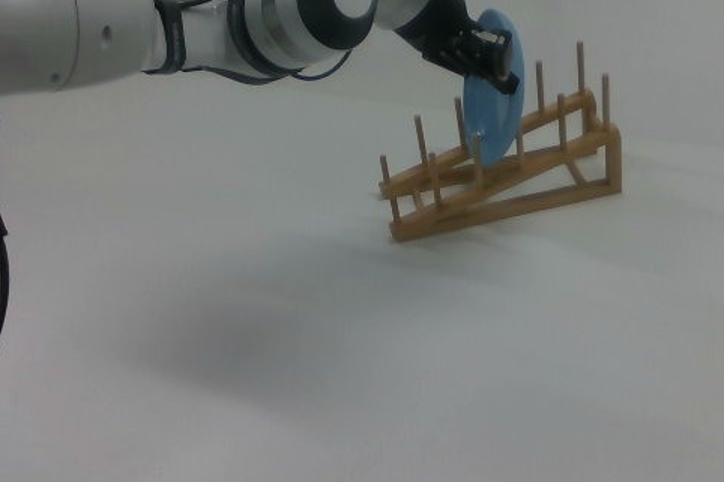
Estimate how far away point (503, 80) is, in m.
1.021
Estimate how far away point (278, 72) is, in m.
0.873
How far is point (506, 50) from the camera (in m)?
0.969
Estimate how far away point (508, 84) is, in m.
1.028
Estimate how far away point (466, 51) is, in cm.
97.2
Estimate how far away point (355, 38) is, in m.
0.823
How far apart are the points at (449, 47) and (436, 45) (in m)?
0.045
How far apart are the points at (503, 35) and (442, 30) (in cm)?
6.7
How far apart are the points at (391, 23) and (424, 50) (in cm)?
5.7
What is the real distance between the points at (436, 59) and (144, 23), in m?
0.432
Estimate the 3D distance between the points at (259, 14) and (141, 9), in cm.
17.7
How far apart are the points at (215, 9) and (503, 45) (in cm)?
29.5
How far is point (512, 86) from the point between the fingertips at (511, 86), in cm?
2.1
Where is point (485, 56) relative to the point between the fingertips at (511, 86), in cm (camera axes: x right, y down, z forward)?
-3.3, -2.9, -5.3
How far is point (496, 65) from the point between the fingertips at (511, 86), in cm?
7.4
